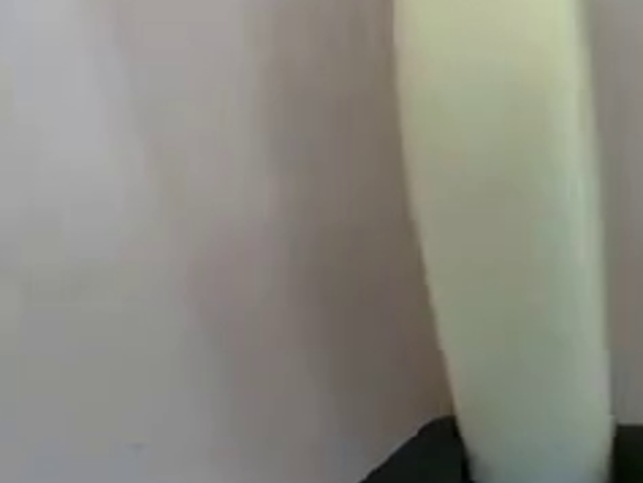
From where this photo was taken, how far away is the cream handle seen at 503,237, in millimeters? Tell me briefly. It's 92 millimeters away.
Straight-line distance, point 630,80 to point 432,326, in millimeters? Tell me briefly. They're about 36 millimeters apart.
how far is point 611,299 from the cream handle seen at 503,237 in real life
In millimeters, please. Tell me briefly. roughly 18 millimeters
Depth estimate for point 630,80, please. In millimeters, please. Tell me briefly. Depth: 96 millimeters.
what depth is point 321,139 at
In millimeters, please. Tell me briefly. The depth is 102 millimeters.
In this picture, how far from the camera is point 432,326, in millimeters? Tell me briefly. 103 millimeters.
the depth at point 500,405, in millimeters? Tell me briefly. 95 millimeters, roughly.
